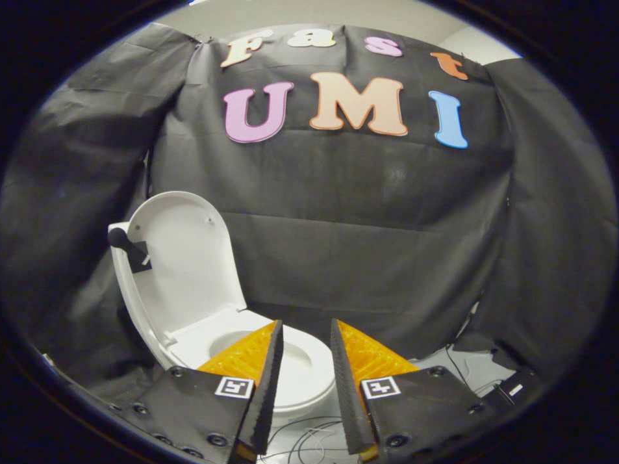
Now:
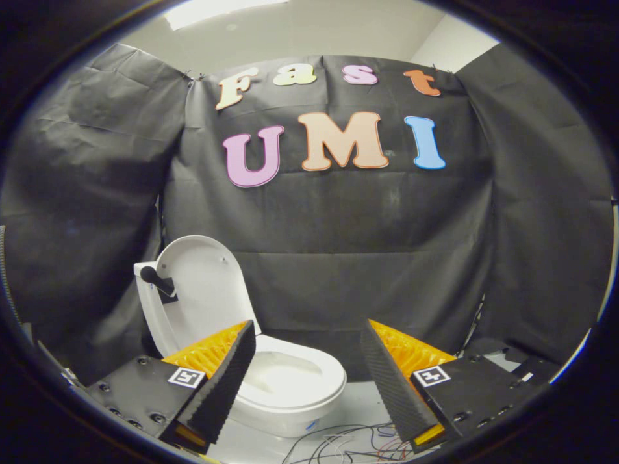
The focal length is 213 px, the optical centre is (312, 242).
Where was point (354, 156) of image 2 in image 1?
[370, 119]
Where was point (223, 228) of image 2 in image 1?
[213, 186]
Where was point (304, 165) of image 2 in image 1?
[313, 122]
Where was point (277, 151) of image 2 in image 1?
[283, 106]
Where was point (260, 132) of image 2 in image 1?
[266, 88]
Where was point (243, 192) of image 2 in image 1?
[241, 147]
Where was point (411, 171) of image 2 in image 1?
[431, 145]
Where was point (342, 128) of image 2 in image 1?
[360, 91]
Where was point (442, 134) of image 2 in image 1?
[466, 115]
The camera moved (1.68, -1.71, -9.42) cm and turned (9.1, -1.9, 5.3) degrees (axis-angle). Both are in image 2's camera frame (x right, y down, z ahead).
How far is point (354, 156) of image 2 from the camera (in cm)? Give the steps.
In image 1: (370, 119)
Lens distortion: too large to triangulate
Depth by eye: about 75.9 cm
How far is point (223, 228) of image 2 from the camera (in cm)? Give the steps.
In image 1: (213, 186)
Lens distortion: too large to triangulate
Depth by eye: about 87.7 cm
